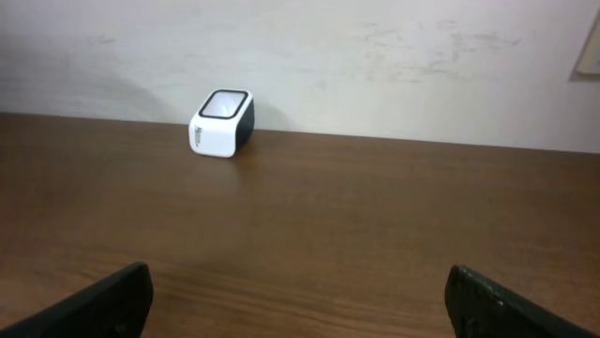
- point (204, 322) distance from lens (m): 0.27
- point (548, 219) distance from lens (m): 0.39
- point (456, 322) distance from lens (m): 0.09
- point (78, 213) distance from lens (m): 0.41
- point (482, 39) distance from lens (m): 0.50
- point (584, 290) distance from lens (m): 0.30
